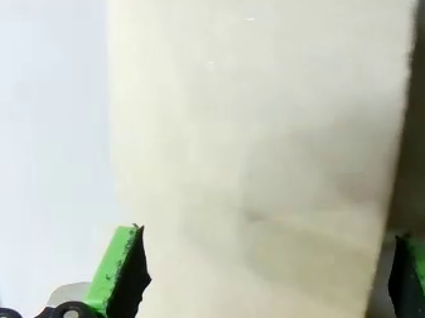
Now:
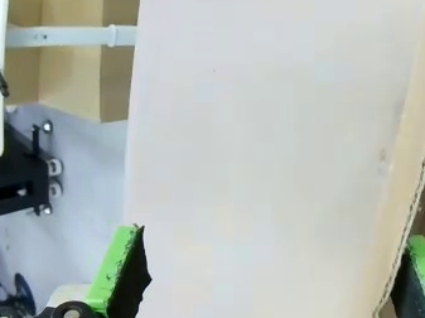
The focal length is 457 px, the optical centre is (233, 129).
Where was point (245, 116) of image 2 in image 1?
[50, 124]
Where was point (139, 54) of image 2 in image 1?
out of view
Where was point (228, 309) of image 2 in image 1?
out of view
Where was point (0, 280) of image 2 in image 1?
out of view
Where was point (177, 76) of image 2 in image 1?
out of view
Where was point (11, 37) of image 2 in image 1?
out of view
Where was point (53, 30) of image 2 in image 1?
out of view
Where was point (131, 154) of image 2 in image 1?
out of view
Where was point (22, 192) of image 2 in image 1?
out of view
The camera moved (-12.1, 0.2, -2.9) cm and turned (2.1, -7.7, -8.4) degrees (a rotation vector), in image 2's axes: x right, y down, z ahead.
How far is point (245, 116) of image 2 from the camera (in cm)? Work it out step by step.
In image 1: (50, 124)
Lens distortion: too large to triangulate
Depth by eye ≈ 43.5 cm
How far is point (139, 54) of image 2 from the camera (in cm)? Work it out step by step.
In image 1: out of view, so can't triangulate
Depth by eye ≈ 52.4 cm
